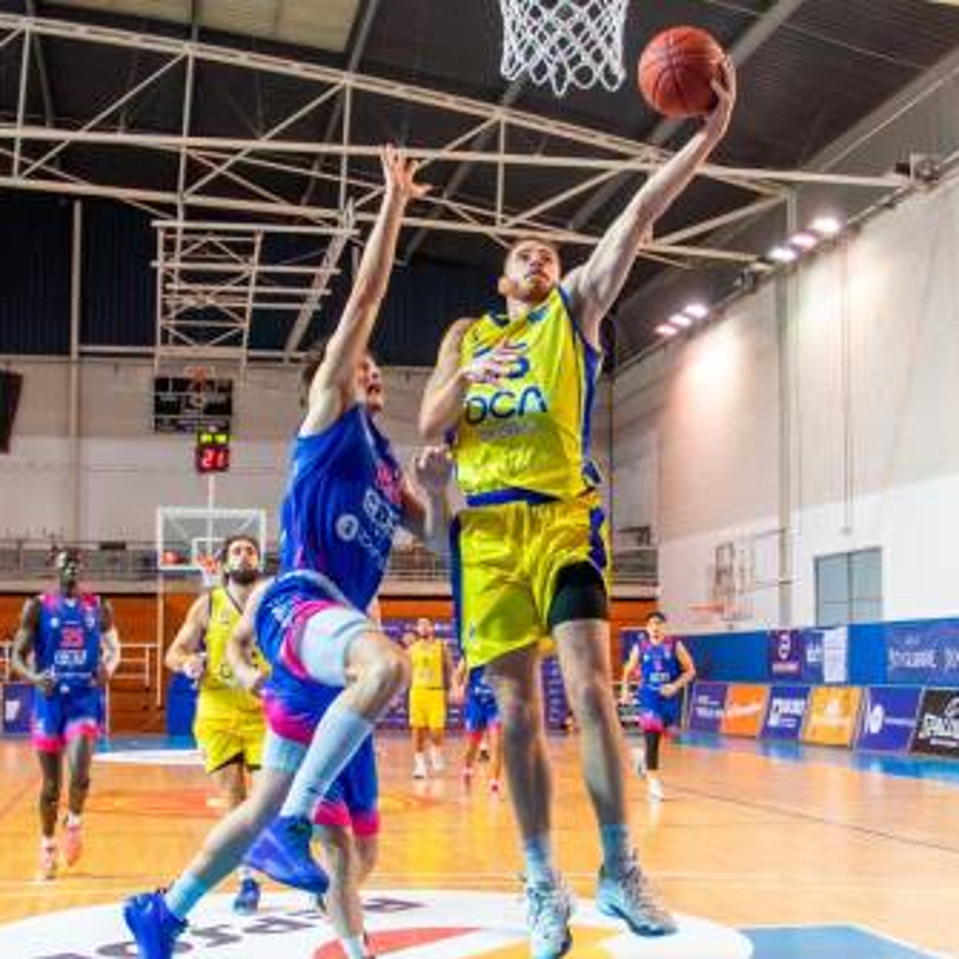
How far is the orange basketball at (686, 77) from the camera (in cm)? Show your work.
Opposite edges: (681, 25), (680, 118)
Actual span ~ 28.7 cm
Span in the image = sqrt((681 - 680)**2 + (118 - 25)**2) = 93 px
Focal length ~ 1390 px
Depth = focal length * actual span / span in the image = 1390 * 28.7 / 93 = 429.0 cm
